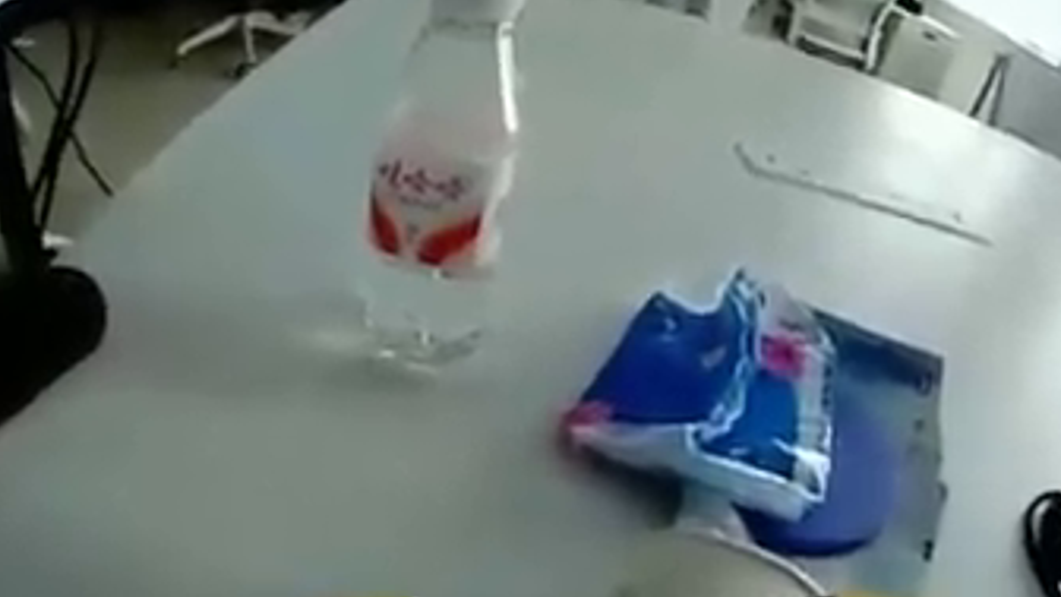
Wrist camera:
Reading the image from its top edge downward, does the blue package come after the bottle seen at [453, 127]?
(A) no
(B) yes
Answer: B
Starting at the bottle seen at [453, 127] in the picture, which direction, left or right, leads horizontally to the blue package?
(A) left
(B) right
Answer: B
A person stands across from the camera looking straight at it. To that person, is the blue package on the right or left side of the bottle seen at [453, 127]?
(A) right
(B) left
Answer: B
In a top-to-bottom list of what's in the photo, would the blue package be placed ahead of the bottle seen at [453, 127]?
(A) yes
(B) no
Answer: B
